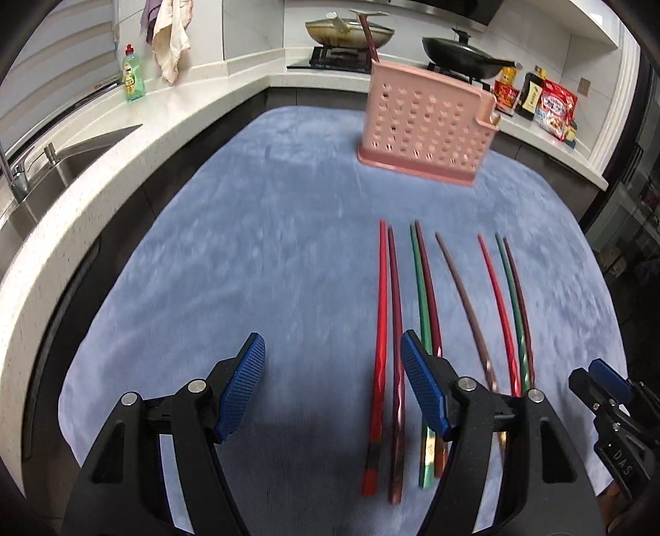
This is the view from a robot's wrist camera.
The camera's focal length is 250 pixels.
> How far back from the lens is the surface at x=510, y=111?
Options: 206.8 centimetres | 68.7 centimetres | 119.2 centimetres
68.7 centimetres
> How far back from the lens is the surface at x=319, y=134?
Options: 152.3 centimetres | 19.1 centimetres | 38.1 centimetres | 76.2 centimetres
38.1 centimetres
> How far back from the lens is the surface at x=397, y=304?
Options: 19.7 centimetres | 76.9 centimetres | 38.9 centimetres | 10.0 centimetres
19.7 centimetres
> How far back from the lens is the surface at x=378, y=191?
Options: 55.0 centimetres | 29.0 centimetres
29.0 centimetres
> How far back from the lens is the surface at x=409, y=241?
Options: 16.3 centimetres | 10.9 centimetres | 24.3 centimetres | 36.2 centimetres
24.3 centimetres
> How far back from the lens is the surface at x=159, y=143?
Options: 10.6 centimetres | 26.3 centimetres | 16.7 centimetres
26.3 centimetres
